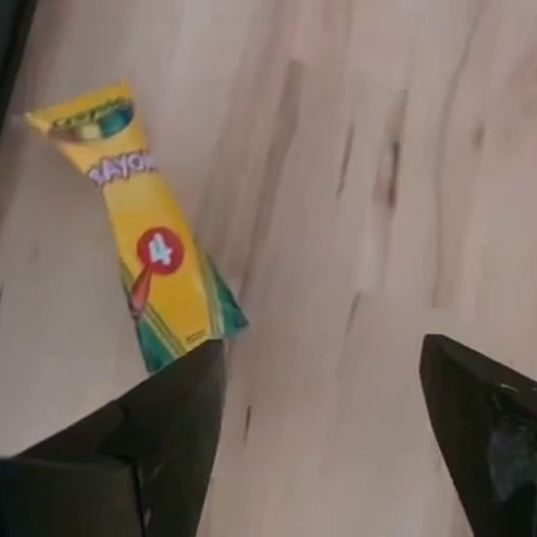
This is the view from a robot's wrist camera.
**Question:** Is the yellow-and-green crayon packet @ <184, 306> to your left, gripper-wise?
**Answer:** yes

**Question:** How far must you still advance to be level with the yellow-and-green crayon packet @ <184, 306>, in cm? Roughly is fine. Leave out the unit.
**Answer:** 4

